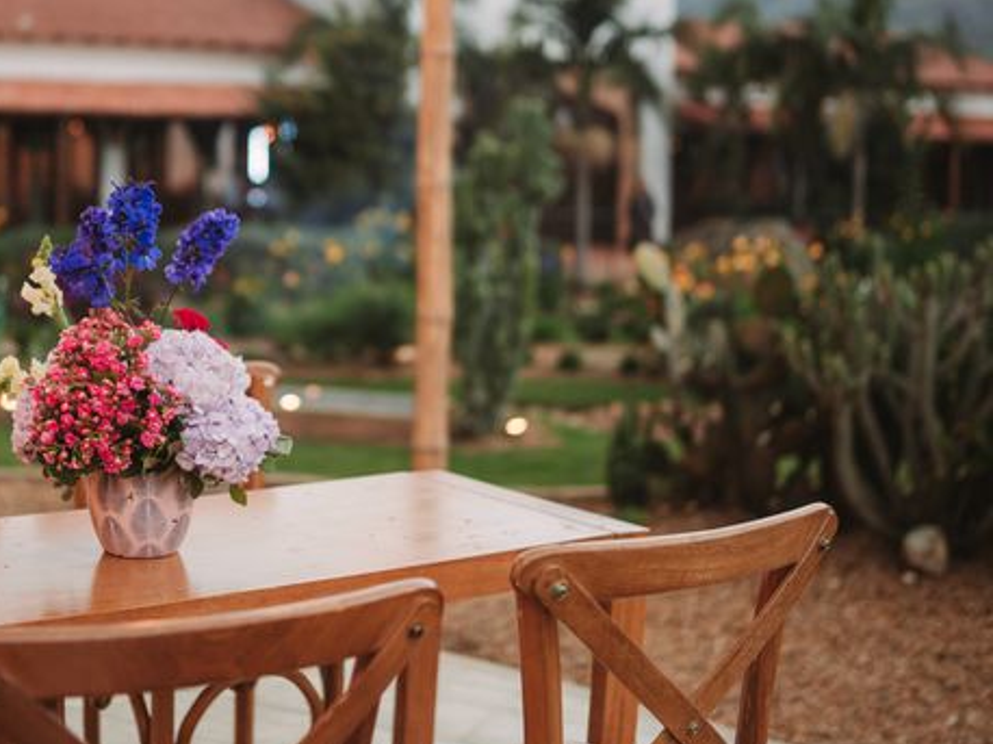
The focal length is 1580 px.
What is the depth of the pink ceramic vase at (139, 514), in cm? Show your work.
Edges: (87, 506), (194, 506)
Actual size ≈ 20.4 cm
Size in pixels = 194 - 87 = 107 px
Depth = focal length × actual size / size in pixels = 1580 × 20.4 / 107 = 301.2 cm
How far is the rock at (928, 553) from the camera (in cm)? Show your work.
Edges: (925, 524), (925, 575)
Actual size ≈ 19.2 cm
Size in pixels = 575 - 524 = 51 px
Depth = focal length × actual size / size in pixels = 1580 × 19.2 / 51 = 594.8 cm
